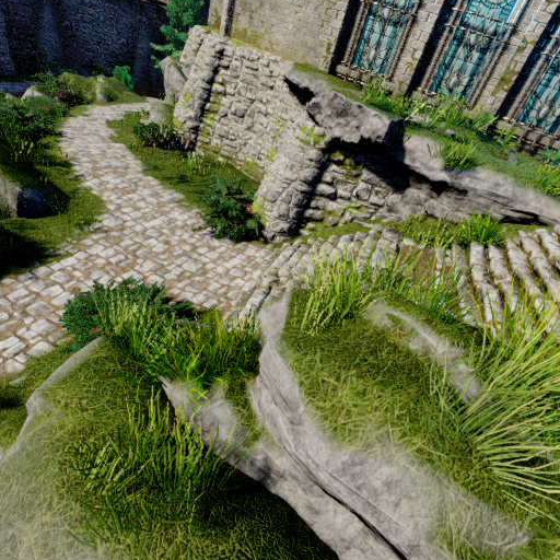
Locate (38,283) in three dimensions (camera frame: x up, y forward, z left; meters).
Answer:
(-0.10, 7.42, 5.11)

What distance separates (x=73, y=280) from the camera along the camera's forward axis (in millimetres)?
7738

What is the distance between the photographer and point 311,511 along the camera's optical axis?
313 centimetres

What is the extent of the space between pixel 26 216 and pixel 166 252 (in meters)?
3.55

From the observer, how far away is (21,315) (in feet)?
22.0

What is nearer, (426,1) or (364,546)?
(364,546)

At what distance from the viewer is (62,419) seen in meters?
3.30

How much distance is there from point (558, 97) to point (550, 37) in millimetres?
1700

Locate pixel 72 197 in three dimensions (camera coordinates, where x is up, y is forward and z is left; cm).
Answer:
(237, 1035, 602)

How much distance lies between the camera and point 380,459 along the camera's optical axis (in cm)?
244

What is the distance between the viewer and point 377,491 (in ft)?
7.79

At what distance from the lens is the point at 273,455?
330 centimetres

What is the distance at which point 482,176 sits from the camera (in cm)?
863

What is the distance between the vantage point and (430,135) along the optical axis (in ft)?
31.1

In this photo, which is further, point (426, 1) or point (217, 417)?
point (426, 1)

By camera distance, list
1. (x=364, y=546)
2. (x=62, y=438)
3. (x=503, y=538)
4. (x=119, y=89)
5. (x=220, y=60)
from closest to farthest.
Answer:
1. (x=503, y=538)
2. (x=364, y=546)
3. (x=62, y=438)
4. (x=220, y=60)
5. (x=119, y=89)

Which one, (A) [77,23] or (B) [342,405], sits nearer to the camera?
(B) [342,405]

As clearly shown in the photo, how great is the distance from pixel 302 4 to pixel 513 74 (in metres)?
7.76

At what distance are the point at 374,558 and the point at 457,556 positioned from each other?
95cm

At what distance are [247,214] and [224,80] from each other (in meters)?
7.90

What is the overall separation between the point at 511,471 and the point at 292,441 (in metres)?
1.64

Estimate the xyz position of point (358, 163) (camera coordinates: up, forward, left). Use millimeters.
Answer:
(3224, 10020, -2190)

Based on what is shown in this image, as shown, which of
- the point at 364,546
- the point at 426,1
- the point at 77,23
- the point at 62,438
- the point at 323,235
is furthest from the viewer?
the point at 77,23
